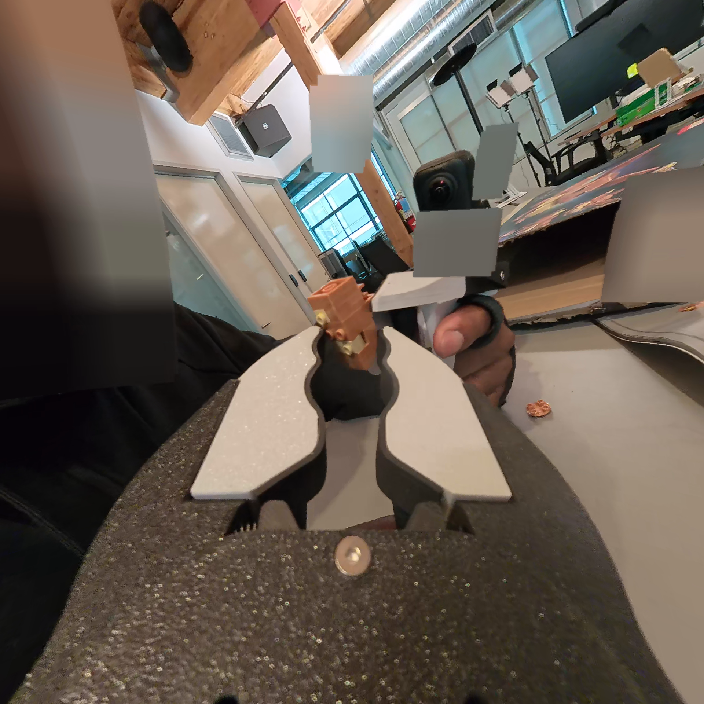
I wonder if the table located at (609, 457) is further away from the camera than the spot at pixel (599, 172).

no

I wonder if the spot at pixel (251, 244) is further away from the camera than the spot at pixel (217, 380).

yes

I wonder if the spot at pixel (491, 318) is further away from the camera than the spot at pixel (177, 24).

no

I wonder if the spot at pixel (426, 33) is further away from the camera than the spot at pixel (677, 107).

yes

